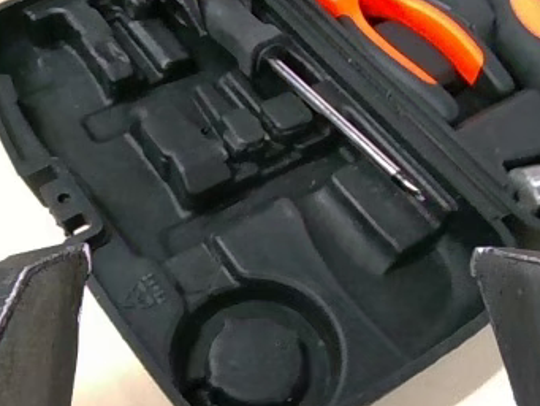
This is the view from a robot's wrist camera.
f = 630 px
Need the farther of the surface at <290, 370> and the surface at <279, 78> from the camera. Answer: surface at <279, 78>
Say whether the surface at <300, 287> sits closer to the lens than the surface at <241, 70> does. Reply YES or NO. Answer: YES
Estimate depth: the surface at <365, 360>. Give it in mm. Digits only. Answer: 206
Find the depth of the surface at <178, 330>. Give it in mm. Digits only. Answer: 211
I want to know how far the surface at <303, 275> is from the camera. Give it in mm. Digits only. Answer: 225
